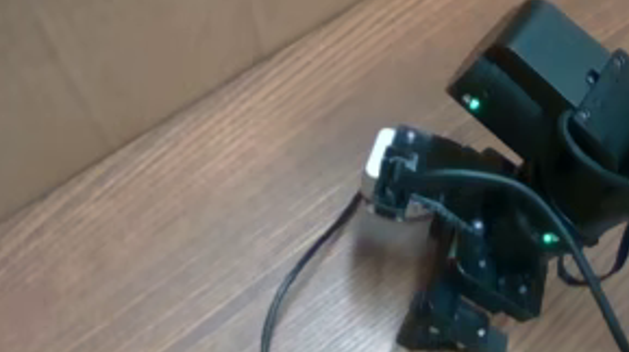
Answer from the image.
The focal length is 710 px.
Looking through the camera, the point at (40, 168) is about 0.560 m away.
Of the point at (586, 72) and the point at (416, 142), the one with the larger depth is the point at (416, 142).
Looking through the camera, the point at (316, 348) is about 0.509 m away.
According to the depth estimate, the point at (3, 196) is 0.559 m from the camera.
